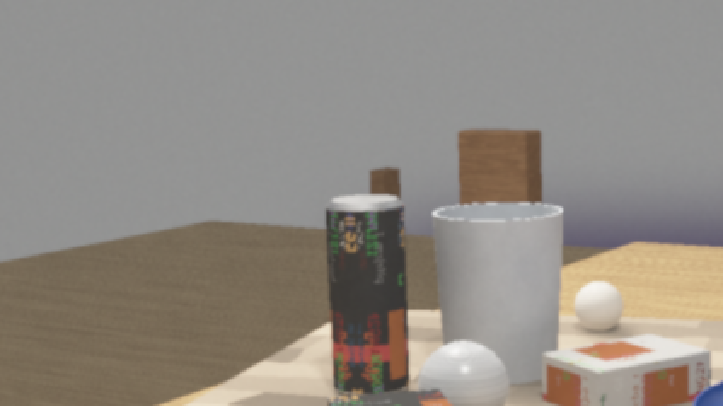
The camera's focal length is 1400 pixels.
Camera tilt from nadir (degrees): 83
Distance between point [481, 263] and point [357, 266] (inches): 3.5
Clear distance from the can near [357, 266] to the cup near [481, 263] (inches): 1.2
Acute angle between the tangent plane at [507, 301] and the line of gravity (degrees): 3
